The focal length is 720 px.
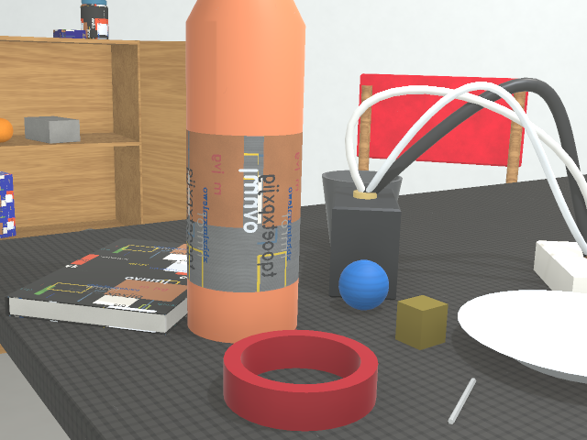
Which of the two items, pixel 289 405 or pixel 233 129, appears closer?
pixel 289 405

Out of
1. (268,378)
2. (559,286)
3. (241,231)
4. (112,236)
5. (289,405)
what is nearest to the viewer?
(289,405)

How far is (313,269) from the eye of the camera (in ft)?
2.42

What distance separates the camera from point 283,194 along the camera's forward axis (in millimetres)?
529

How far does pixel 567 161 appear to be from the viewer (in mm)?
653

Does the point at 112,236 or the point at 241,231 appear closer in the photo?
the point at 241,231

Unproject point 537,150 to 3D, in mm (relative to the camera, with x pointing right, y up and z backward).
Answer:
(211, 60, -628)

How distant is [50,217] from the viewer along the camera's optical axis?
2.44m

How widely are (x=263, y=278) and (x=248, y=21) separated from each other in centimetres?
18.3

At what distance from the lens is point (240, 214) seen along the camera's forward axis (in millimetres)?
519

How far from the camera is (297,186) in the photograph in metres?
0.54

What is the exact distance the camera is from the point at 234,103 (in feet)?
1.65

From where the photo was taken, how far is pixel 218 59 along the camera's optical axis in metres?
0.50

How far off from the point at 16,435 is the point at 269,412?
148.9 centimetres

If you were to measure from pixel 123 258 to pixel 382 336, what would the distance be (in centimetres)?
27.5

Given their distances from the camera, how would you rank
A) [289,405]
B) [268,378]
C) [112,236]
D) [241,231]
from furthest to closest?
[112,236] → [241,231] → [268,378] → [289,405]

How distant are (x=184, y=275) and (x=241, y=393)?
0.24m

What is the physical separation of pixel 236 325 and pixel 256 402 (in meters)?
0.12

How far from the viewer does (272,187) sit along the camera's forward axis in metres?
0.52

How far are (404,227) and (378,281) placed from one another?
0.34m

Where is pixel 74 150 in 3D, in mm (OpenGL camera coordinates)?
(-735, 233, -2431)

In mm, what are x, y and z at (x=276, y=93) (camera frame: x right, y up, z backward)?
(-12, 89, -508)
